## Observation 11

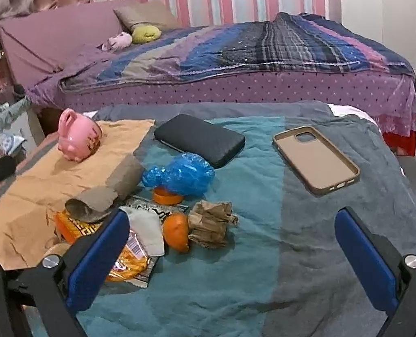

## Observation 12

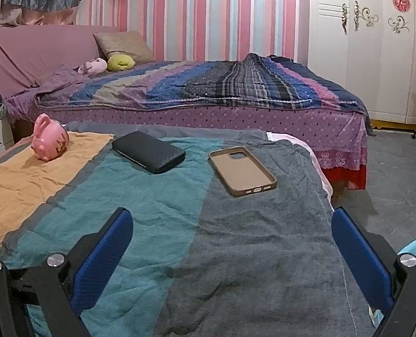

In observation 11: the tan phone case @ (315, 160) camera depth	328 millimetres.
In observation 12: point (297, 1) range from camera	2227 millimetres.
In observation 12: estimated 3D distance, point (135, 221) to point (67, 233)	96 millimetres.
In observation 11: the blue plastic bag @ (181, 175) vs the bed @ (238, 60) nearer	The blue plastic bag.
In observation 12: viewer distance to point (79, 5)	1898 millimetres.
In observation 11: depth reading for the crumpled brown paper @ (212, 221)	252 millimetres.
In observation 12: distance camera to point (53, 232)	281 millimetres.
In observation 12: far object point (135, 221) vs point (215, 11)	Point (215, 11).
